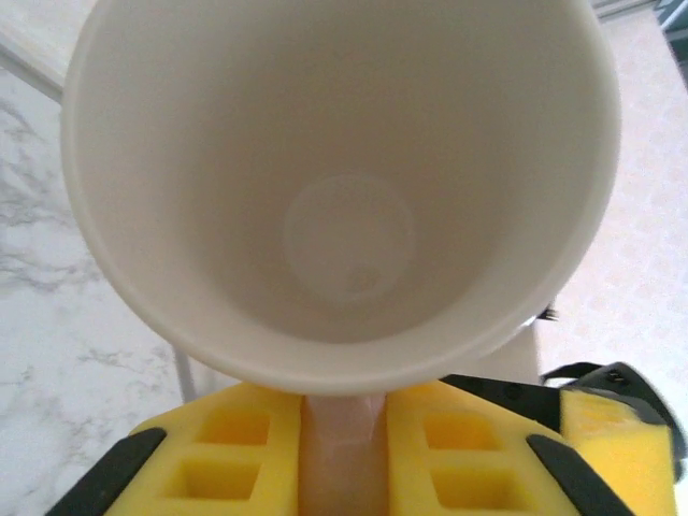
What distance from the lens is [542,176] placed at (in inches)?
2.68

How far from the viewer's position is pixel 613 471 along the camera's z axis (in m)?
0.103

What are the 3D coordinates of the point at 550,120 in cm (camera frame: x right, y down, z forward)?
(3.3, -2.2, 6.7)

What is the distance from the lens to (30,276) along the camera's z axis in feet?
1.414

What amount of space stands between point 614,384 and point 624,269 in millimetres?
545

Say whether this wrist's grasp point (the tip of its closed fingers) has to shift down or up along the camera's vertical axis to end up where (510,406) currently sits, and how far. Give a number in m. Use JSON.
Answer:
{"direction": "down", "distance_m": 0.033}

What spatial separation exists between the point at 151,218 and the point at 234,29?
38mm

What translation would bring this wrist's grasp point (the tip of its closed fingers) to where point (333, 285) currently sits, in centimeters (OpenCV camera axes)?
(-0.4, -2.1, 2.8)

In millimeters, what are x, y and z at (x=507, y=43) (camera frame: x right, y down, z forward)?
(28, -36, 70)

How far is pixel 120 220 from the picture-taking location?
0.063 m

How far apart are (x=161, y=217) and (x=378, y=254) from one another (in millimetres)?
67

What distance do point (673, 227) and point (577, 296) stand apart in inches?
7.47

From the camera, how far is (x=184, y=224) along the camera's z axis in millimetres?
77

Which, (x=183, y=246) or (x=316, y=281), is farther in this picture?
(x=316, y=281)

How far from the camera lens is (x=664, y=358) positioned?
0.650 metres

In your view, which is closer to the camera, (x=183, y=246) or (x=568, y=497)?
(x=568, y=497)

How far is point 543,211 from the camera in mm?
65

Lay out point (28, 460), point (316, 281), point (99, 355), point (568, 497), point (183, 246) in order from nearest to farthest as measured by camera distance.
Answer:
point (568, 497) → point (183, 246) → point (316, 281) → point (28, 460) → point (99, 355)

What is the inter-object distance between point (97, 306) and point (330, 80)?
531mm

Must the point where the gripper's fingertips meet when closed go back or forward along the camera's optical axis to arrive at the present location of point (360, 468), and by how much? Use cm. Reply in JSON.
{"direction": "back", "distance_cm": 3.8}

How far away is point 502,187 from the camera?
79 millimetres

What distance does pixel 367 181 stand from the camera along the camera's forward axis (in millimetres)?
124

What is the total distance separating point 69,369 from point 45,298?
80 millimetres

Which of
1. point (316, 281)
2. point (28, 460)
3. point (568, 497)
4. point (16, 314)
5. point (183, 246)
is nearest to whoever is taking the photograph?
point (568, 497)

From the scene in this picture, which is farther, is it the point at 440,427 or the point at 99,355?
the point at 99,355

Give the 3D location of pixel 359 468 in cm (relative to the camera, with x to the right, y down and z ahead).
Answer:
(0.2, 2.9, 5.7)

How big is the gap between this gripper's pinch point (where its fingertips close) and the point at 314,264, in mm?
40
